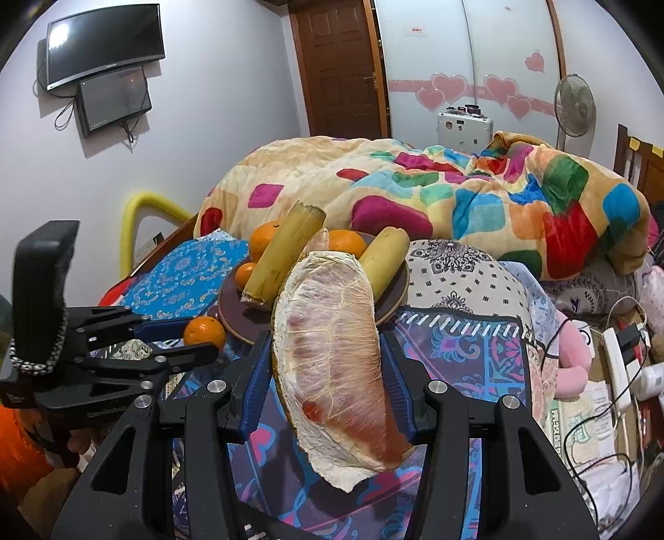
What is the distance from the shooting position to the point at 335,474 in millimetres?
87

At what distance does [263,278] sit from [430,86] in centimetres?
198.8

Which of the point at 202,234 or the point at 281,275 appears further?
the point at 202,234

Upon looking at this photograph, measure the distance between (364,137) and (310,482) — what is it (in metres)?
2.72

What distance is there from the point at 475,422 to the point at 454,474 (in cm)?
2.7

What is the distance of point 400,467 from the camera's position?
12.0 centimetres

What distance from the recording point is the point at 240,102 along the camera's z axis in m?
1.58

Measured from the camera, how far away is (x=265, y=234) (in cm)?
26.7

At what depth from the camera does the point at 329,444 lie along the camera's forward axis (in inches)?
3.62

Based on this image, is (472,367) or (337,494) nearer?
(337,494)

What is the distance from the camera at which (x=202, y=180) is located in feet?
4.71

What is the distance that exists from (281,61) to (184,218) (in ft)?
6.38

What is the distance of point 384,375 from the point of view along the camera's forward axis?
101 millimetres

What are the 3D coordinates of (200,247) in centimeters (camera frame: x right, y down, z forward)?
(-21.0, -4.8, 39.8)

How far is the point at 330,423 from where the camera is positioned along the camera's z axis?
0.09 m

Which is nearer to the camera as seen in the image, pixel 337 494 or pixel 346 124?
pixel 337 494

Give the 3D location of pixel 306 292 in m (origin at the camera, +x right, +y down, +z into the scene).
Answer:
(-0.008, 0.007, 0.116)
